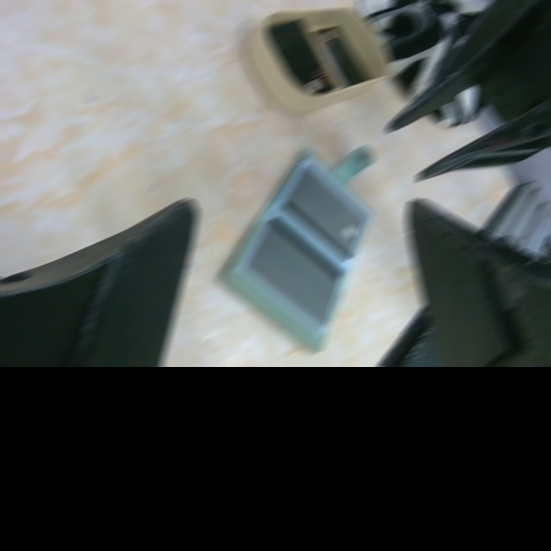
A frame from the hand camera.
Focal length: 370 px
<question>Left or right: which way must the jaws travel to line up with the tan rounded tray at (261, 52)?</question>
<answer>left</answer>
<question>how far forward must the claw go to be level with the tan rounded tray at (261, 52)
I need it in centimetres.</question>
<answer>22.7</answer>
